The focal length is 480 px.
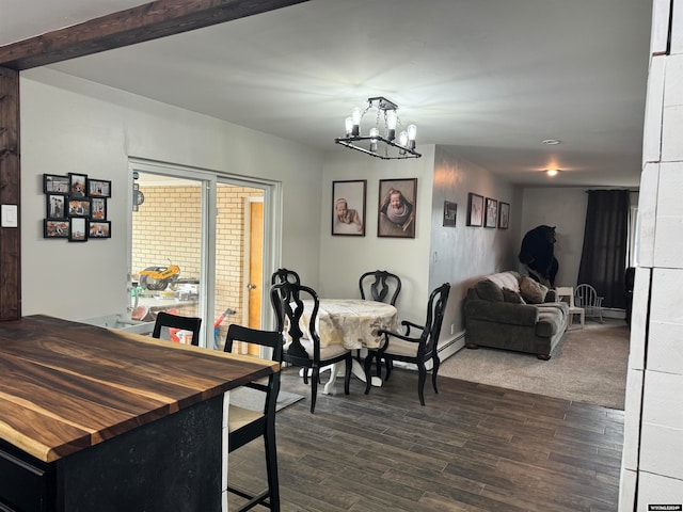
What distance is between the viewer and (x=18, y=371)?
5.57ft

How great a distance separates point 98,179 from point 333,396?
2.44 metres

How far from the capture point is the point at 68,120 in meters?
2.97

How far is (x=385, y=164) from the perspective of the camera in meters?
5.08

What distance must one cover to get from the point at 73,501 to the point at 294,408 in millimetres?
2587

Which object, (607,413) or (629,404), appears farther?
(607,413)

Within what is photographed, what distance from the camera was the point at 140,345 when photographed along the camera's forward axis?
211 cm

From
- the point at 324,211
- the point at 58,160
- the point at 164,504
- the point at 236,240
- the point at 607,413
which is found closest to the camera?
the point at 164,504

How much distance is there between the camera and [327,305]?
4430 millimetres

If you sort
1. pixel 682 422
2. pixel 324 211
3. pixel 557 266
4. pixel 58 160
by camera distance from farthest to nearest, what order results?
pixel 557 266
pixel 324 211
pixel 58 160
pixel 682 422

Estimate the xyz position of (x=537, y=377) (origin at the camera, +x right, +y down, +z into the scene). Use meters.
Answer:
(1.98, 1.23, 4.86)

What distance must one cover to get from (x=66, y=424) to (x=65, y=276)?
6.64ft

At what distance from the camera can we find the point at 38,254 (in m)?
2.86

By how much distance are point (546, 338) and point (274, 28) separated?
15.4 ft

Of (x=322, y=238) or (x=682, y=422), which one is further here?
(x=322, y=238)

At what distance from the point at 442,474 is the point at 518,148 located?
3.43 metres

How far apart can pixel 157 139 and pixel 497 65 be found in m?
2.40

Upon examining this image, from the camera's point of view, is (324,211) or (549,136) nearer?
(549,136)

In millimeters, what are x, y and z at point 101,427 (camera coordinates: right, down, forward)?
(-635, 454, 1274)

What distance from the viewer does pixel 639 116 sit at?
351cm

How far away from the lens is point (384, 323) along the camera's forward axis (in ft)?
13.6

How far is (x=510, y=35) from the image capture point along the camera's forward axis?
2168 millimetres

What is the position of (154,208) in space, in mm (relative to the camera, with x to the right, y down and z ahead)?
(-1437, -364, 3688)
